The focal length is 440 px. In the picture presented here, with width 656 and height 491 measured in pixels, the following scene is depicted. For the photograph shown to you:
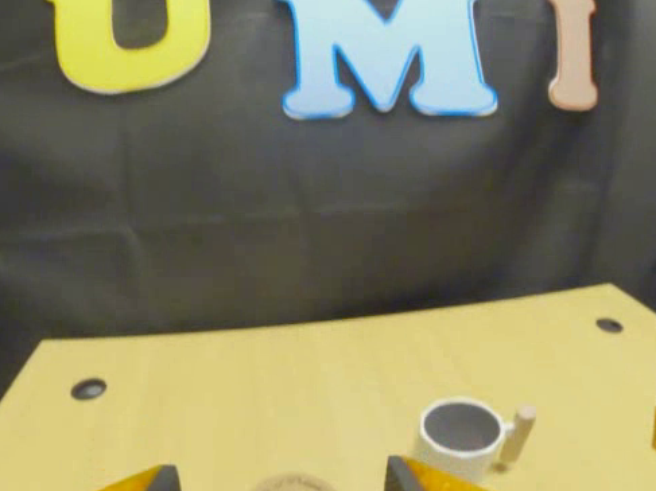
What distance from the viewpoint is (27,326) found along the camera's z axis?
726mm

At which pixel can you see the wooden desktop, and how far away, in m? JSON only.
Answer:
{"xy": [251, 388], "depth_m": 0.527}

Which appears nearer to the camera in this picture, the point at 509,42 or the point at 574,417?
the point at 574,417

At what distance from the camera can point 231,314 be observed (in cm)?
78.2

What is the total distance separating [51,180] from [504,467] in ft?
2.801

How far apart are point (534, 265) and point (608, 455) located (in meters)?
0.550

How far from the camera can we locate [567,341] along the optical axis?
0.616 m

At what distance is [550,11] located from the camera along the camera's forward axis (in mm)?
683

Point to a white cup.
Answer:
(460, 436)

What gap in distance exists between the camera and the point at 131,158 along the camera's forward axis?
668 millimetres

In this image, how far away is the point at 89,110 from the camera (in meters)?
0.629

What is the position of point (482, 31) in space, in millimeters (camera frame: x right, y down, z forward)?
(308, -466, 686)

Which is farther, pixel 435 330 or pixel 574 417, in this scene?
pixel 435 330

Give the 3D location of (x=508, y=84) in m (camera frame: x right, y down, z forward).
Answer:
(0.358, -0.358, 0.726)

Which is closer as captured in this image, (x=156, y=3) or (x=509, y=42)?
(x=156, y=3)

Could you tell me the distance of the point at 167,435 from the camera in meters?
0.416

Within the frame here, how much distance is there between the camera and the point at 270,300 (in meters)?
0.787

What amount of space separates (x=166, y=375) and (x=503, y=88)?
0.814 metres

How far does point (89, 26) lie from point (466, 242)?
2.778 ft
